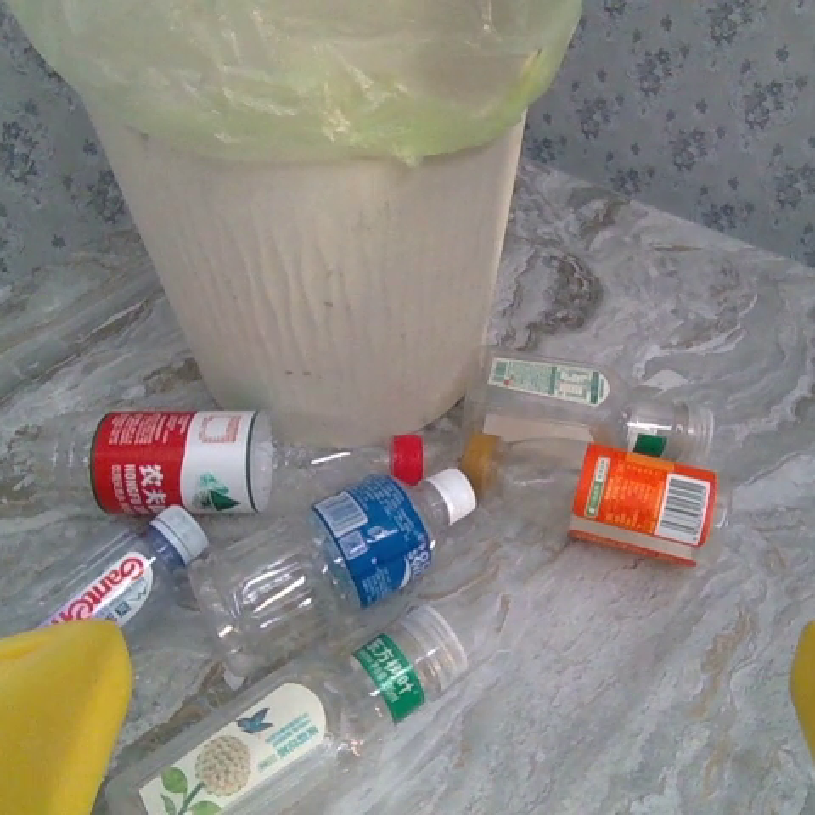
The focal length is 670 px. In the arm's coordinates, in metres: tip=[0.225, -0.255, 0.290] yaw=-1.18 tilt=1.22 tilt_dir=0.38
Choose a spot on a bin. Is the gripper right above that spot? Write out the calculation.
Bin: at (325, 291)
Where the gripper would land: below the picture
Error right in the picture ≈ -0.065 m
Error up in the picture ≈ 0.245 m
Picture right, in the arm's axes = (cos(yaw), sin(yaw)) = (cos(-1.18), sin(-1.18)) = (0.381, -0.925)
Picture up, in the arm's axes = (-sin(yaw), cos(yaw)) = (0.925, 0.381)
Move = error right × picture right + error up × picture up = -0.065 × (0.381, -0.925) + 0.245 × (0.925, 0.381) = (0.202, 0.153) m
New position = tip + move = (0.225, -0.255) + (0.202, 0.153) = (0.427, -0.102) m
Distance to move = √(0.202² + 0.153²) = 0.253 m
Lined up (within 0.02 m)? 0.253 ≥ 0.02, so no
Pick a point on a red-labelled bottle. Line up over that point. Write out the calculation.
Red-labelled bottle: at (179, 460)
Where the gripper would land: below the picture
Error right in the picture ≈ -0.154 m
Error up in the picture ≈ 0.204 m
Picture right, in the arm's axes = (cos(yaw), sin(yaw)) = (cos(-1.18), sin(-1.18)) = (0.381, -0.925)
Picture up, in the arm's axes = (-sin(yaw), cos(yaw)) = (0.925, 0.381)
Move = error right × picture right + error up × picture up = -0.154 × (0.381, -0.925) + 0.204 × (0.925, 0.381) = (0.130, 0.220) m
New position = tip + move = (0.225, -0.255) + (0.130, 0.220) = (0.355, -0.035) m
Distance to move = √(0.130² + 0.220²) = 0.256 m
Already lined up (within 0.02 m)? 0.256 ≥ 0.02, so no
